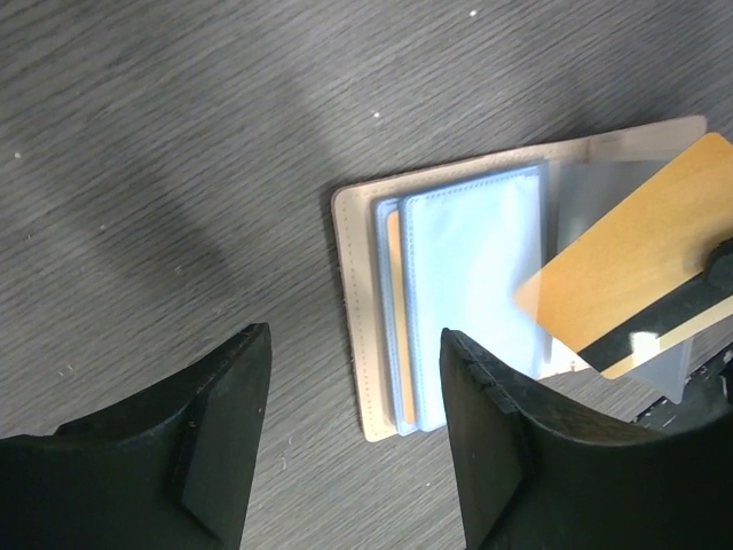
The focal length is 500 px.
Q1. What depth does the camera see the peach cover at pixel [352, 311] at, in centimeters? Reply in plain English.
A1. In camera coordinates, the peach cover at pixel [352, 311] has a depth of 17 centimeters.

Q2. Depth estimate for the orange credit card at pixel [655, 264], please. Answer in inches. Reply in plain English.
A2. Relative to the camera, the orange credit card at pixel [655, 264] sits at a depth of 7 inches.

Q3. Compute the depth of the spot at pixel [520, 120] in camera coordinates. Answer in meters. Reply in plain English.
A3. Looking through the camera, the spot at pixel [520, 120] is about 0.18 meters away.

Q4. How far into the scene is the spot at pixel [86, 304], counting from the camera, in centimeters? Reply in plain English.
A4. The distance between the lens and the spot at pixel [86, 304] is 14 centimeters.

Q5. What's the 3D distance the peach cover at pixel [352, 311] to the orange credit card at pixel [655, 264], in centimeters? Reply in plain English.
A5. From the peach cover at pixel [352, 311] to the orange credit card at pixel [655, 264] it is 10 centimeters.

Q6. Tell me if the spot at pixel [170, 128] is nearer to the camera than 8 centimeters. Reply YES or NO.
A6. NO

